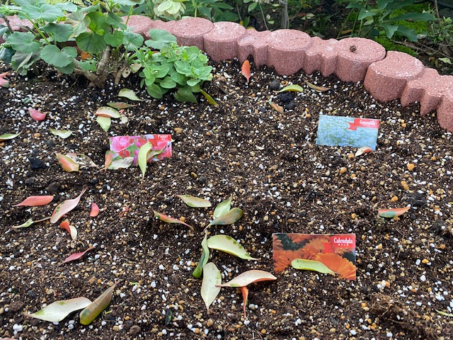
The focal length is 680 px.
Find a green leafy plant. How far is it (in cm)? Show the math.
Pixel: (171, 67)
Endpoints: (139, 48), (201, 84)
Apparent size = sqrt((201 - 139)**2 + (84 - 48)**2) = 72 px
True size ~ 10.2 cm
Distance from the camera = focal length * true size / apparent size = 680 * 10.2 / 72 = 96.3 cm
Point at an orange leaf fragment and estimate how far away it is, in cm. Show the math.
Pixel: (35, 201)
Endpoints: (13, 205), (53, 197)
Apparent size = sqrt((53 - 13)**2 + (205 - 197)**2) = 41 px
True size ~ 5.2 cm
Distance from the camera = focal length * true size / apparent size = 680 * 5.2 / 41 = 86.2 cm
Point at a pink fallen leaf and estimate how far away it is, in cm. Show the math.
Pixel: (170, 219)
Endpoints: (153, 212), (193, 229)
Apparent size = sqrt((193 - 153)**2 + (229 - 212)**2) = 43 px
True size ~ 5.3 cm
Distance from the camera = focal length * true size / apparent size = 680 * 5.3 / 43 = 83.8 cm
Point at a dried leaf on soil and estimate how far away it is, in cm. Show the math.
Pixel: (60, 309)
Endpoints: (24, 316), (90, 300)
Apparent size = sqrt((90 - 24)**2 + (316 - 300)**2) = 68 px
True size ~ 7.5 cm
Distance from the camera = focal length * true size / apparent size = 680 * 7.5 / 68 = 75.0 cm
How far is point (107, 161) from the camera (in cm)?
90.0
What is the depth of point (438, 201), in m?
0.84
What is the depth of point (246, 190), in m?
0.85
